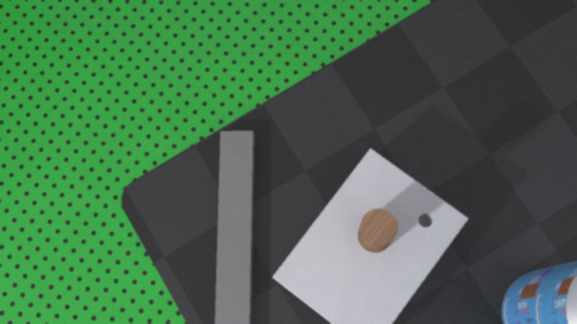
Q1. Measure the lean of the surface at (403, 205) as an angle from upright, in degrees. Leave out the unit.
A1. 90

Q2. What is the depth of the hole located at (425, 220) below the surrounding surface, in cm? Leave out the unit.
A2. 1.2

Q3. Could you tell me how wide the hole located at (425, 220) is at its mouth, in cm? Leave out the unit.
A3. 0.8

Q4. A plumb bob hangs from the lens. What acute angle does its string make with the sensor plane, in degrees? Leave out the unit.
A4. 77

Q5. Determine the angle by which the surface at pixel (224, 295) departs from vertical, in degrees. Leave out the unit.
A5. 90

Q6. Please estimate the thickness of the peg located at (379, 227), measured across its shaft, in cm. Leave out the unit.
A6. 2.0

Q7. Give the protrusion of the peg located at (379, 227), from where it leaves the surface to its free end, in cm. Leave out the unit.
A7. 4.3

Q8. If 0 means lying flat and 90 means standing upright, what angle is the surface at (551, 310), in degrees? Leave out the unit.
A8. 90

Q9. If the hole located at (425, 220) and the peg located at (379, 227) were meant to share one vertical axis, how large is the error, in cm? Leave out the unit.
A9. 3.1

